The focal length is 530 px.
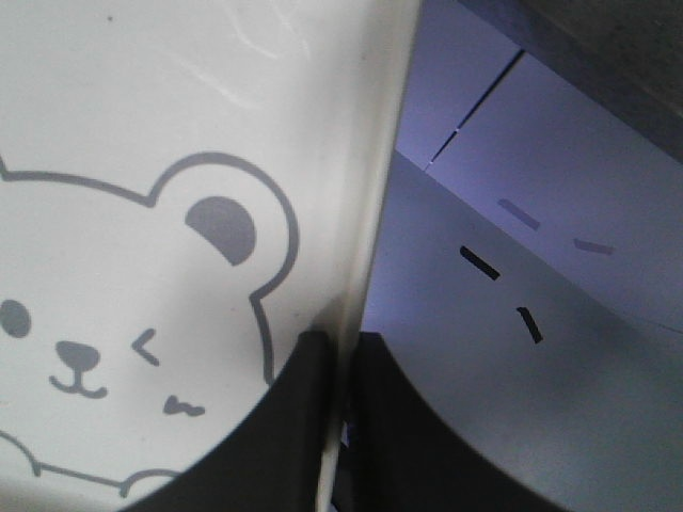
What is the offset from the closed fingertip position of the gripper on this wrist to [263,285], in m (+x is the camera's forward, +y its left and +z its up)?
(0.010, 0.020, 0.018)

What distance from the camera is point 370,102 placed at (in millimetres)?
112

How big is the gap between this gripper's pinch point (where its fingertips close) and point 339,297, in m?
0.017

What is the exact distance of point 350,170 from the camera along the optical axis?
0.395ft

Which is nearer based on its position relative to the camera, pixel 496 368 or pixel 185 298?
pixel 185 298

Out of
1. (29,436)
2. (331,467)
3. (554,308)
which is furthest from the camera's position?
(554,308)

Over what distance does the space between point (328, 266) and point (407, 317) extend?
93.6 centimetres

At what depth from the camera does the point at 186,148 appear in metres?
0.124

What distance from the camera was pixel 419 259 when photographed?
1029 mm

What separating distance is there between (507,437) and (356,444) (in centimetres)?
106.8

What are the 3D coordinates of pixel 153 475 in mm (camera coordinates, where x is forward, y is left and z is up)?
(148, 53, -67)

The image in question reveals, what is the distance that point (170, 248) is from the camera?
0.430ft

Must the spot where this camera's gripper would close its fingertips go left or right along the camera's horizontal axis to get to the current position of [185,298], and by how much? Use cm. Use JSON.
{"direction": "left", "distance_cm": 4.0}

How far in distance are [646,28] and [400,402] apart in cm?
24.8

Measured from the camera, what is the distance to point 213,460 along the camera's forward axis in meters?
0.069

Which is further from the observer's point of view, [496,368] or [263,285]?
[496,368]

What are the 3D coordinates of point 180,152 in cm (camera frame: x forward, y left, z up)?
(12.4, 3.8, 2.0)

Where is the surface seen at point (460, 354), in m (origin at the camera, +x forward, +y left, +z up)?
(1.030, -0.230, -0.229)

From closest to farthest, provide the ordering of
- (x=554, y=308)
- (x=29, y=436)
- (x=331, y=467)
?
(x=331, y=467) → (x=29, y=436) → (x=554, y=308)

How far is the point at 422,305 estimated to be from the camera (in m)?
1.039

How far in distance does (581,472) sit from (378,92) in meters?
1.144

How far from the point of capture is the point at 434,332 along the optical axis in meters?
1.034

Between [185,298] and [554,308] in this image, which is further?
[554,308]

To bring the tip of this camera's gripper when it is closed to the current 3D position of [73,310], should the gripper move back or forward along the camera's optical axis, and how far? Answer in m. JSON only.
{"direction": "forward", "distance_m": 0.018}

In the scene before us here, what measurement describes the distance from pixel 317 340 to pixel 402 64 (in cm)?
5.8

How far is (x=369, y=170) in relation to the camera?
11.5 cm
